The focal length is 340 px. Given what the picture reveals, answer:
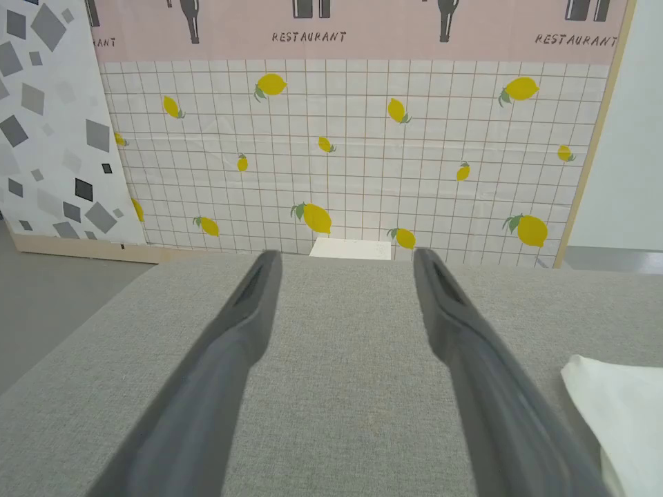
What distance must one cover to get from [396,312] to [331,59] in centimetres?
68.5

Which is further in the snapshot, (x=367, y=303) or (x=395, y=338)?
(x=367, y=303)

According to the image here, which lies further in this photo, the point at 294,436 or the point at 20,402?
the point at 20,402

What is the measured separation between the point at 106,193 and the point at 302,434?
1.122 meters

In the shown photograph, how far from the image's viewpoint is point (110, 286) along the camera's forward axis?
3.536 ft

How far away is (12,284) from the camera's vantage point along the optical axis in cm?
110.3

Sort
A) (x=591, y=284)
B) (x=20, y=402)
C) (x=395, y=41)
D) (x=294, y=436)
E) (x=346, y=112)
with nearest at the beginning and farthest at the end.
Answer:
(x=294, y=436) < (x=20, y=402) < (x=591, y=284) < (x=395, y=41) < (x=346, y=112)

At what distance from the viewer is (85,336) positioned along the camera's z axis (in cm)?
34.6

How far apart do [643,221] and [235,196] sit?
128.2 cm

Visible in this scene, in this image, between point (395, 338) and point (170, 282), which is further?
point (170, 282)

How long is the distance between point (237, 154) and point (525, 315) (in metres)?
0.825

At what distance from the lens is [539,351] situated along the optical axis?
29.8 cm

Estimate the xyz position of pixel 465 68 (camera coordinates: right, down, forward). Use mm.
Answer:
(309, -418, 765)

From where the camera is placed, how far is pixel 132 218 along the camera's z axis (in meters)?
1.096

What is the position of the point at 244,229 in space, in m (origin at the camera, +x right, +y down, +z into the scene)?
(-0.270, -0.061, 1.056)

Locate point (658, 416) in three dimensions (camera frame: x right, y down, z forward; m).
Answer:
(0.237, 0.123, 0.236)

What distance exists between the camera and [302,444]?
23.3 centimetres

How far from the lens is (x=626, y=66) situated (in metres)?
0.857

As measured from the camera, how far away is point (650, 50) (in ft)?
2.746

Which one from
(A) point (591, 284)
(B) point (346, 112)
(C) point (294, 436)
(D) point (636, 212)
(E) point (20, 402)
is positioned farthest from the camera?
(D) point (636, 212)

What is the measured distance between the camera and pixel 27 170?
42.04 inches

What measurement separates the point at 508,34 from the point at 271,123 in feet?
1.947

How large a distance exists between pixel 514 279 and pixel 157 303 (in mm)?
422
